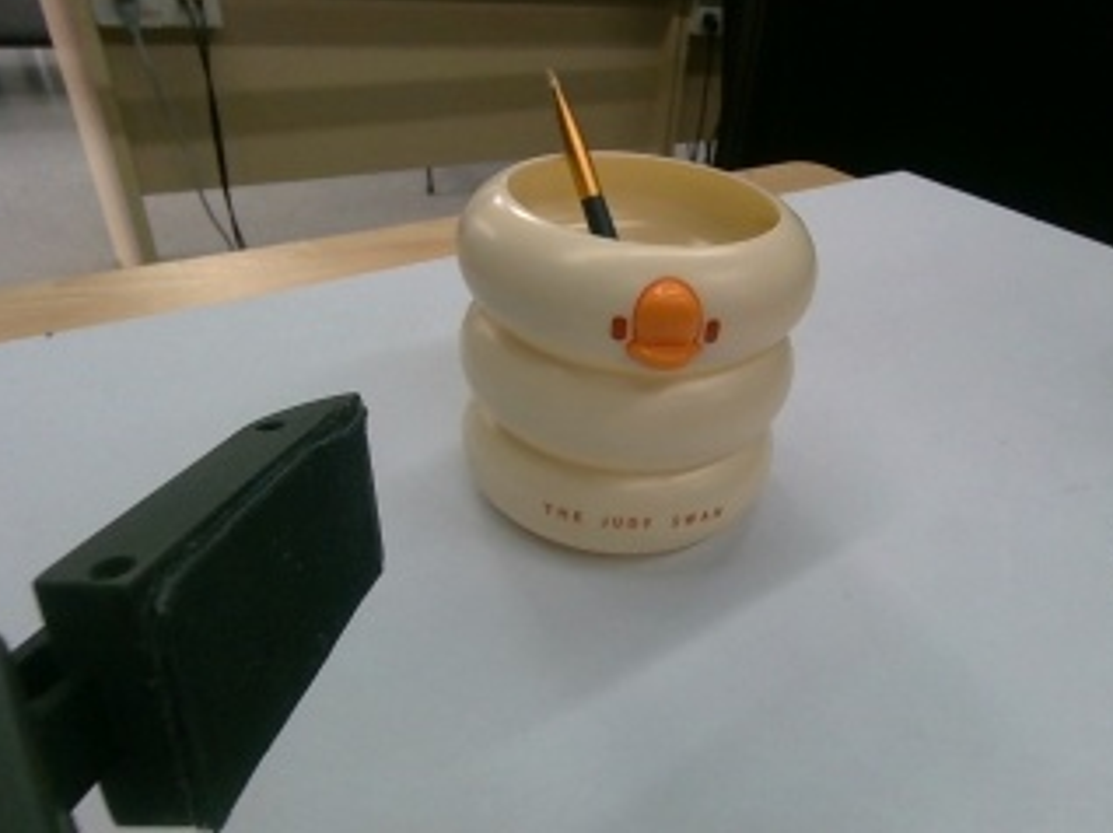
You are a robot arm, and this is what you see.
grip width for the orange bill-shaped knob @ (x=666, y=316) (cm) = 1.7
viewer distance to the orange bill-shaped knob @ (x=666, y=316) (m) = 0.181
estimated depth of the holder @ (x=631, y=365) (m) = 0.191
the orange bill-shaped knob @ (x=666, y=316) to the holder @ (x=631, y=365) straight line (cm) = 1.7
